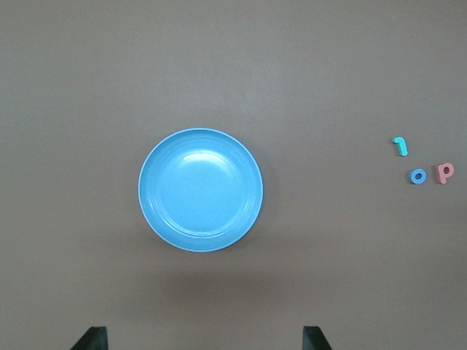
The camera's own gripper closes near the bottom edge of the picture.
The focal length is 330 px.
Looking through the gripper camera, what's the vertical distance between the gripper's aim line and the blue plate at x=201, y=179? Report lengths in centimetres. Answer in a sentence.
To bring the jaws onto the blue plate vertically in the wrist view, the gripper should travel 7.6 centimetres up.

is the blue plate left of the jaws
yes

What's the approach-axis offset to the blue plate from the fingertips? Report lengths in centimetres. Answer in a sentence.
The along-axis distance from the fingertips to the blue plate works out to 38.4 centimetres.

